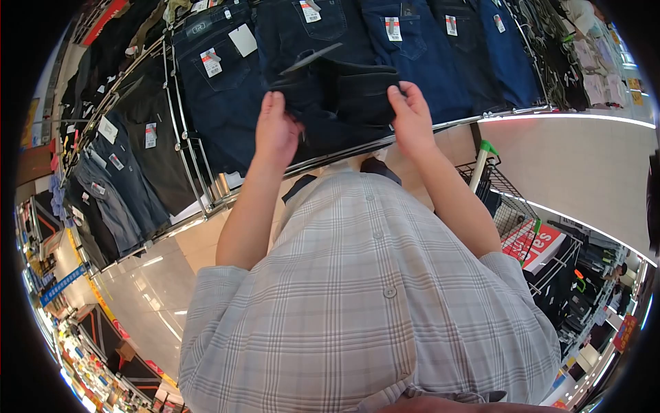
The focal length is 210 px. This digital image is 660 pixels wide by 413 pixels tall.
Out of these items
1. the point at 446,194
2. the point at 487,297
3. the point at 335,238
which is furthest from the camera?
the point at 446,194

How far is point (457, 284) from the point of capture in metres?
0.18

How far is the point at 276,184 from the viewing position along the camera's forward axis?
13.75 inches

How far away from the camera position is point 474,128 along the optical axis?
1.29 m

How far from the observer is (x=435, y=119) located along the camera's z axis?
0.59 meters

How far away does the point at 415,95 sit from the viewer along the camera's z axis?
1.032ft

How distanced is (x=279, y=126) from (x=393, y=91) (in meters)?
0.20

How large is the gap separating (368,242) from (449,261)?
0.320ft

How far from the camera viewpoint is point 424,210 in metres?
0.30

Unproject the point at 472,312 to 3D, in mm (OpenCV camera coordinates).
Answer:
(125, 102, 152)

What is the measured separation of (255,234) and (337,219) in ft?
0.49

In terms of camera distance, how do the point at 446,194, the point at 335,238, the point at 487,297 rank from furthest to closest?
1. the point at 446,194
2. the point at 335,238
3. the point at 487,297

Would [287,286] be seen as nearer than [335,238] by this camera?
Yes

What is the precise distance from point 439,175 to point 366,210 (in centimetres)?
13.4

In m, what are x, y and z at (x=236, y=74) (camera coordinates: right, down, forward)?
(-0.317, -0.393, 0.500)

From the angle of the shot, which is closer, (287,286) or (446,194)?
(287,286)

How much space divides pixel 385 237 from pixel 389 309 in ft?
0.31

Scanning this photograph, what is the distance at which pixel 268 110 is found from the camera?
1.059 ft

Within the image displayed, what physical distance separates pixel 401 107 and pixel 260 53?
47.5 cm

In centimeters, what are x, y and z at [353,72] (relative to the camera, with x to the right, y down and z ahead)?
(2.3, -22.0, 30.8)

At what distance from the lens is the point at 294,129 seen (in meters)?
0.37

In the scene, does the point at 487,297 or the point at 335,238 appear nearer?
the point at 487,297

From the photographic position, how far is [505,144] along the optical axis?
1098 millimetres
